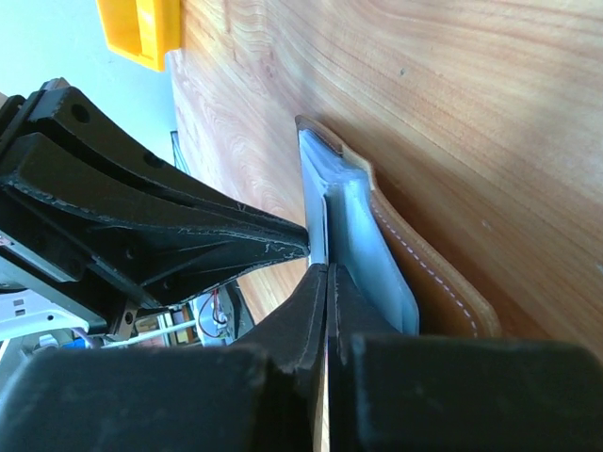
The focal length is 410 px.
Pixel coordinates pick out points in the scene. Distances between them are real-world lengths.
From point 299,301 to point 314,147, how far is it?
94 mm

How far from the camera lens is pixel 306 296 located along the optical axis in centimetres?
10.6

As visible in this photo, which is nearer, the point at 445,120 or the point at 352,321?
the point at 352,321

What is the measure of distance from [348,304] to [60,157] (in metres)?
0.12

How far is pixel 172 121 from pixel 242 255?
23.71 inches

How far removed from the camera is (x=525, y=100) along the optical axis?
92 mm

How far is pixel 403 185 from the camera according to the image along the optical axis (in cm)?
14.3

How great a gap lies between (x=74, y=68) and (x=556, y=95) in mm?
690

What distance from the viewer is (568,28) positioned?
0.261 feet

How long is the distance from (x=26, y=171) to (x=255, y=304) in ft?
0.94

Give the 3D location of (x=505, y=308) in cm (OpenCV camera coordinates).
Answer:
(5.8, 2.3, 11.1)

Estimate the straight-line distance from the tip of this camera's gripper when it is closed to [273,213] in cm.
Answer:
14.6

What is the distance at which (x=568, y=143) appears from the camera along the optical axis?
0.09 meters

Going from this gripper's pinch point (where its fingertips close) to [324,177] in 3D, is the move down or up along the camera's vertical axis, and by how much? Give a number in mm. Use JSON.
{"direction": "up", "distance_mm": 36}

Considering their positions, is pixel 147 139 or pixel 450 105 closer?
pixel 450 105

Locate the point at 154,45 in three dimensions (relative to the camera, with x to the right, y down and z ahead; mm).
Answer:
(-163, -200, 454)

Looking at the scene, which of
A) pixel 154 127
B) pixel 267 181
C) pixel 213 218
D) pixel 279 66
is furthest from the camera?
pixel 154 127

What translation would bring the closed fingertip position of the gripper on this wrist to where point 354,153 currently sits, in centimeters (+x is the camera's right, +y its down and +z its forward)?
(1.8, -4.6, 1.0)

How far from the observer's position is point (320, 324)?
8.8cm

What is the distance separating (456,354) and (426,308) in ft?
0.31

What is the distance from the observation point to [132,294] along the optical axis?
7.61 inches

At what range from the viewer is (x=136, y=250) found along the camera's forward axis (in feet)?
0.62

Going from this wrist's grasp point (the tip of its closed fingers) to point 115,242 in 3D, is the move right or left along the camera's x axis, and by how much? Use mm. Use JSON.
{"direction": "left", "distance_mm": 83}

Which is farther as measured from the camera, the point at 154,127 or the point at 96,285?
the point at 154,127

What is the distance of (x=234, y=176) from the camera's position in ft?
1.24

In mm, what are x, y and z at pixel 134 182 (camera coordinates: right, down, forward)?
(-69, -18, 172)

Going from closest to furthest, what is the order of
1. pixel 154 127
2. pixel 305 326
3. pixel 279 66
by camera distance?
pixel 305 326 → pixel 279 66 → pixel 154 127
